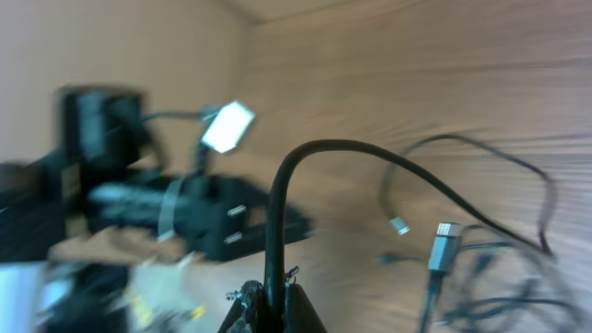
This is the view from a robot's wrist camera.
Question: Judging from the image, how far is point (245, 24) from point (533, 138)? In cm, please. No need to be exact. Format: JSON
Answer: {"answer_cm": 84}

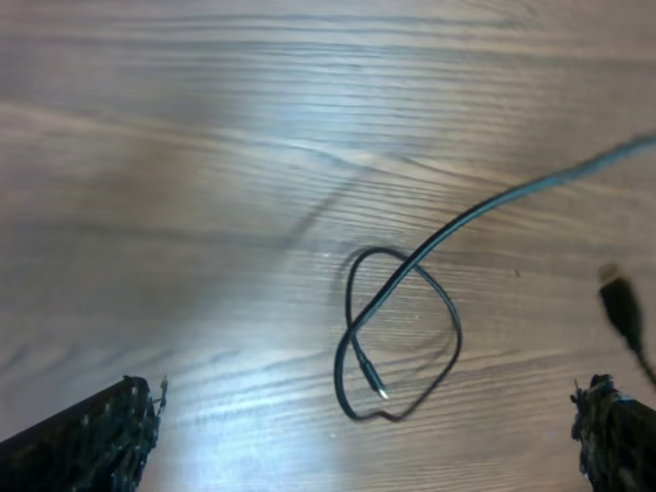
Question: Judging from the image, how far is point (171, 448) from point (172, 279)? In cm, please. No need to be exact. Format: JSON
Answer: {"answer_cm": 14}

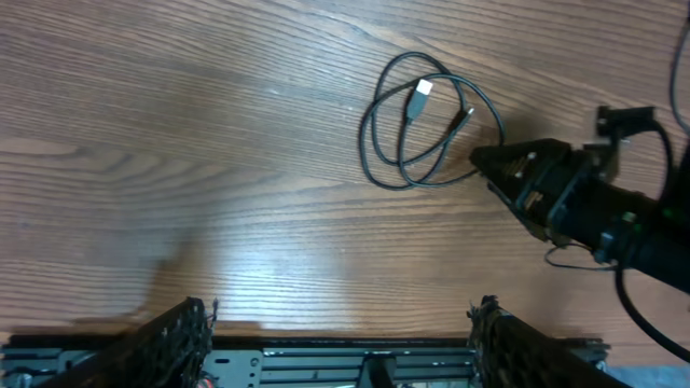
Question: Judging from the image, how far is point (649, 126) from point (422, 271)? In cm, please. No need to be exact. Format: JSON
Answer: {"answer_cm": 27}

